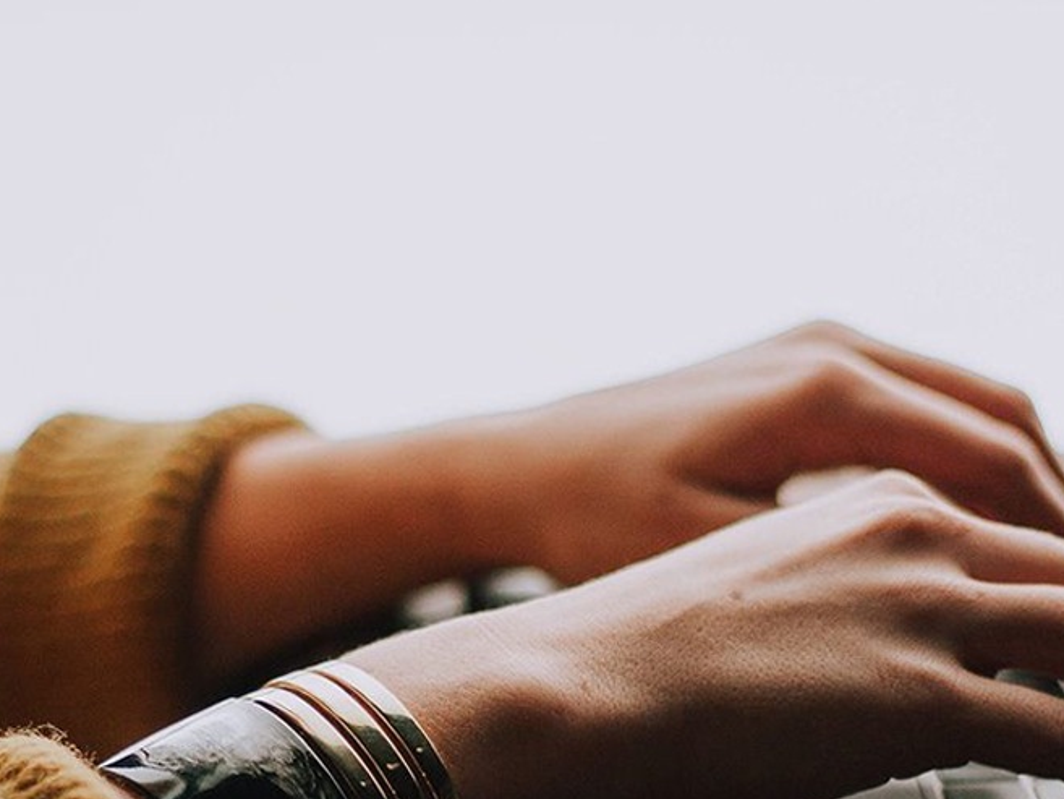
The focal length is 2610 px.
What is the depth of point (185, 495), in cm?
64.0
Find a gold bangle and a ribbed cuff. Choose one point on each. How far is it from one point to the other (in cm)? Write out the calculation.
Gold bangle: pixel (428, 778), depth ~ 47.3 cm
Ribbed cuff: pixel (102, 569), depth ~ 62.9 cm
Offset across the image ~ 8.9 cm
Depth offset = 62.9 - 47.3 = 15.6 cm
Straight-line distance = sqrt(offset across the image**2 + depth offset**2) = sqrt(8.9**2 + 15.6**2) = 18.0 cm
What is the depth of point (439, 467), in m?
0.642
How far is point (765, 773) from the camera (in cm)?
49.9
